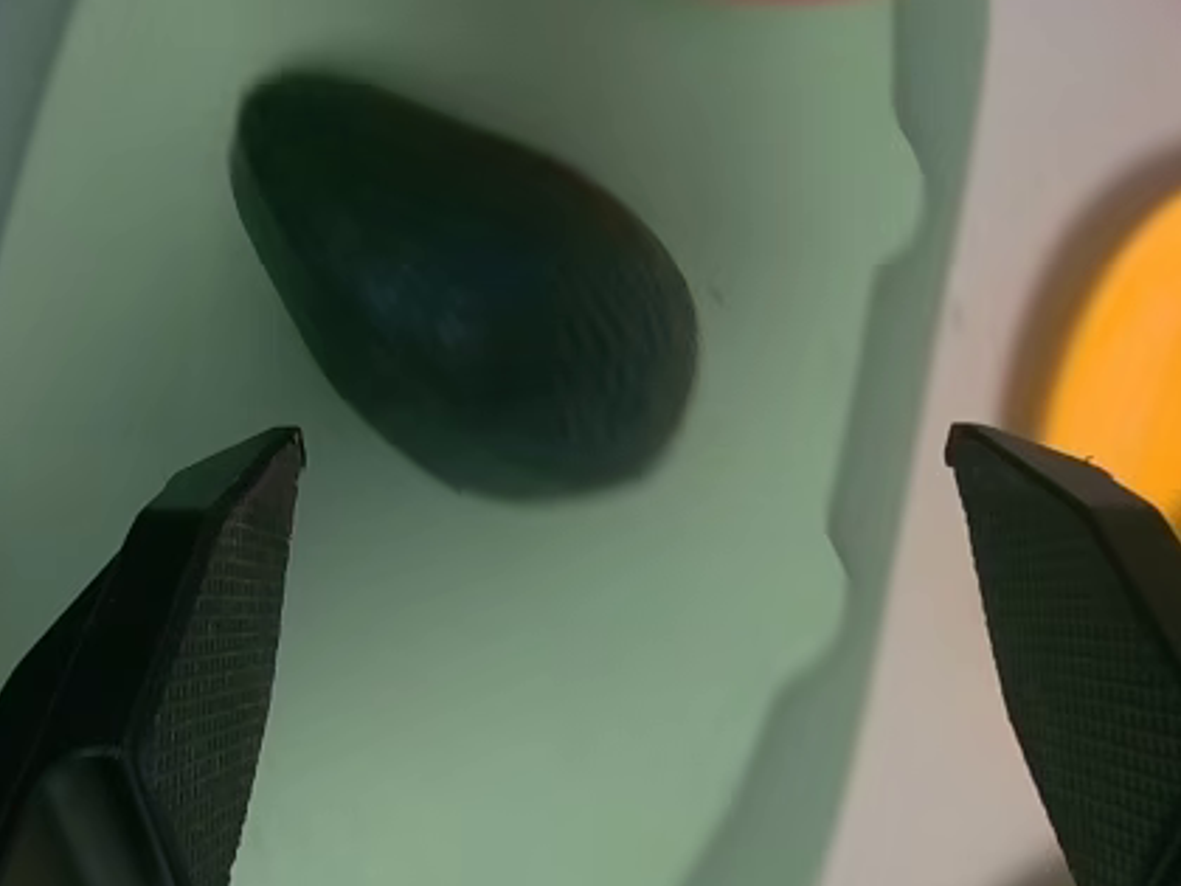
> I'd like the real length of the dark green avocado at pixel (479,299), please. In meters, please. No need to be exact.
0.09 meters.
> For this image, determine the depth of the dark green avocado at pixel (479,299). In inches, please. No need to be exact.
8 inches.
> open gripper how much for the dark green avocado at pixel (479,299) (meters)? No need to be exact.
0.06 meters.
